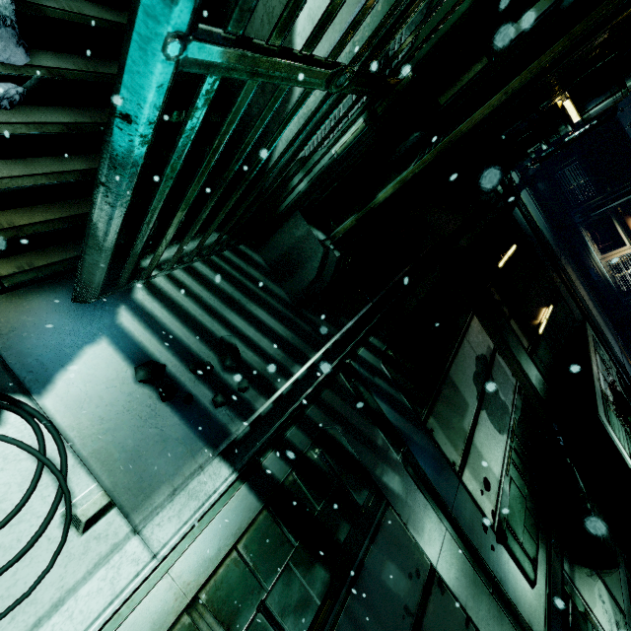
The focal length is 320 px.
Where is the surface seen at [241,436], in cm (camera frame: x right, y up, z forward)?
(-47, -77, 201)

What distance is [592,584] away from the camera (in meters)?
4.23

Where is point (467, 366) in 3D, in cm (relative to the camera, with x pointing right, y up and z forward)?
(207, -69, 429)

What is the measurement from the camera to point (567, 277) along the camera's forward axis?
8.16m

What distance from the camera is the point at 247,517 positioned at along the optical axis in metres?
1.86

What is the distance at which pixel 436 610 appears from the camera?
2.46 metres

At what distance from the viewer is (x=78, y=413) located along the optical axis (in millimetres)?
1548

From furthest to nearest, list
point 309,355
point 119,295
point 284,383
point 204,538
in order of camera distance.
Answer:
1. point 309,355
2. point 284,383
3. point 119,295
4. point 204,538

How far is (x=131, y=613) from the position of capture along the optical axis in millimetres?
1409

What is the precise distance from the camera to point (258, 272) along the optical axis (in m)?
2.60

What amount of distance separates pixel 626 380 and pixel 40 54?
11.7 meters

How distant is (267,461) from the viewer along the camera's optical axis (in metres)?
2.06

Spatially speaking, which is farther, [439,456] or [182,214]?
[439,456]

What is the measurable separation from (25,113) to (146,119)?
43.7 inches

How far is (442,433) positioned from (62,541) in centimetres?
317

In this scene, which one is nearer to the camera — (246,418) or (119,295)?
(119,295)

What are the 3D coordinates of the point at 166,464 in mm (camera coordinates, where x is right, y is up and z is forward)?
(-804, -804, 1698)

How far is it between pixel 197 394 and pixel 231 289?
2.67 feet

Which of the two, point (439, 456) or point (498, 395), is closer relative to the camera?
point (439, 456)

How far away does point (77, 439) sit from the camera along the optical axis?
59.5 inches

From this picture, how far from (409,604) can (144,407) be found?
238cm

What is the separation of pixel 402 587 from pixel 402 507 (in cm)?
52

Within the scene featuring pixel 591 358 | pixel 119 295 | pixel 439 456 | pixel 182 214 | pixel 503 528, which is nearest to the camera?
pixel 182 214
